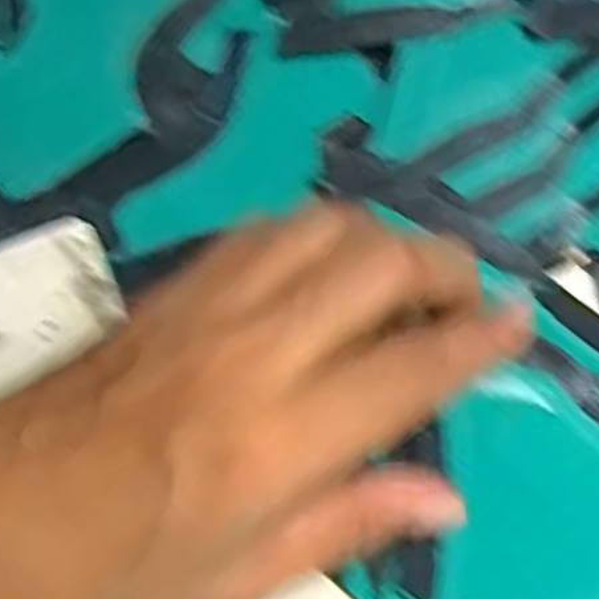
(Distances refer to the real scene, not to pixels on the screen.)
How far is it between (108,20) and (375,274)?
17.1cm

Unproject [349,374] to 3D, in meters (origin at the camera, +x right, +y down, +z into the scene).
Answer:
(0.012, 0.017, 0.215)

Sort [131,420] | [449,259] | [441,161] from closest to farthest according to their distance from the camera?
[131,420], [449,259], [441,161]

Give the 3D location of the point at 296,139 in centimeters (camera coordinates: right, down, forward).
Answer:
(-0.1, -5.4, 32.1)

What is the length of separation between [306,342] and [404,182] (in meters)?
0.111

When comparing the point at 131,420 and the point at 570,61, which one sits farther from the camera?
the point at 570,61

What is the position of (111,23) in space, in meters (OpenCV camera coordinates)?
(-0.065, -0.097, 0.334)

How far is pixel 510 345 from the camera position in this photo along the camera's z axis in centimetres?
24.0

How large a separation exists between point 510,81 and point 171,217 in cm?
12.3

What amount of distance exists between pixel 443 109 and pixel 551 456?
120 mm

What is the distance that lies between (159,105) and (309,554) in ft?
0.562

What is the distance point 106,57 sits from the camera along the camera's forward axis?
0.333 m

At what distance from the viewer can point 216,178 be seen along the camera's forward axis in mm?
324

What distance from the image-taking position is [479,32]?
314mm

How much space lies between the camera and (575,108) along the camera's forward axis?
1.024 ft

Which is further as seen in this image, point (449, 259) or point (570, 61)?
point (570, 61)

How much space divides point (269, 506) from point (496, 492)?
0.083 meters

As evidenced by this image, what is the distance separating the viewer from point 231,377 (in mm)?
208

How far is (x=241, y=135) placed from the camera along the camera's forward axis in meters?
0.326

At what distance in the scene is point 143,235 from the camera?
319mm

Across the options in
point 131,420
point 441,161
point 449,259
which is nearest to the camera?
point 131,420

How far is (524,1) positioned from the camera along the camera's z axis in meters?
0.314

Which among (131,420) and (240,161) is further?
(240,161)
